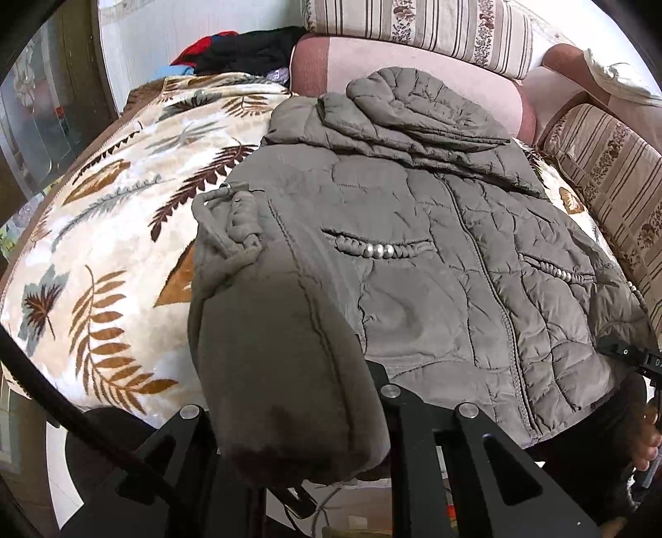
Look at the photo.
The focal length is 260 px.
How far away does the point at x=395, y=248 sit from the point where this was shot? 21.9 cm
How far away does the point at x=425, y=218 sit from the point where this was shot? 24.7 cm
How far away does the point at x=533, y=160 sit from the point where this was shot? 49.2 cm
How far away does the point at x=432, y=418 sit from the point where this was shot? 6.2 cm
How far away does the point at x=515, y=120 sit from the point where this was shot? 53.1 cm
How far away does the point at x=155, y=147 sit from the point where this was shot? 37.3 cm
